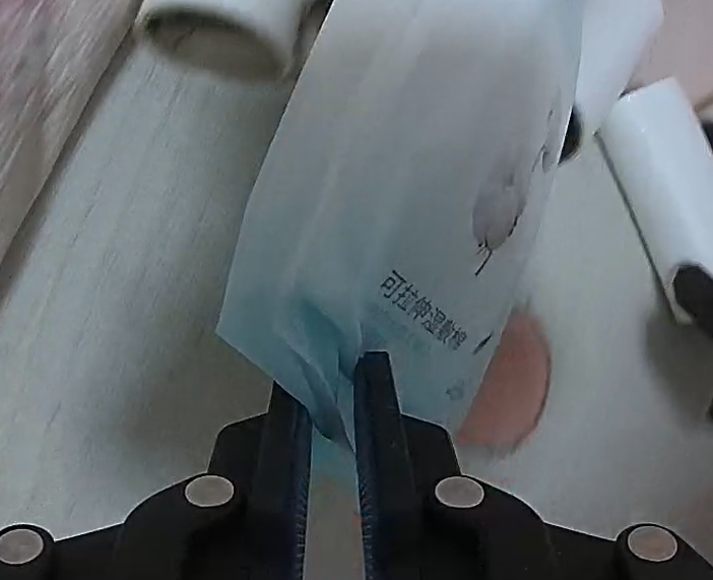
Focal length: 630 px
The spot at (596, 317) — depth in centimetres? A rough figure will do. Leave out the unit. 23
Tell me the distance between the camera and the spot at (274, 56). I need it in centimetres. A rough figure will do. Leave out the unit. 18
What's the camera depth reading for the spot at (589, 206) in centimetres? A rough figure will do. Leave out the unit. 24
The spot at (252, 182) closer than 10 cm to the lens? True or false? false
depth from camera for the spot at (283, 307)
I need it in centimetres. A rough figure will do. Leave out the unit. 11
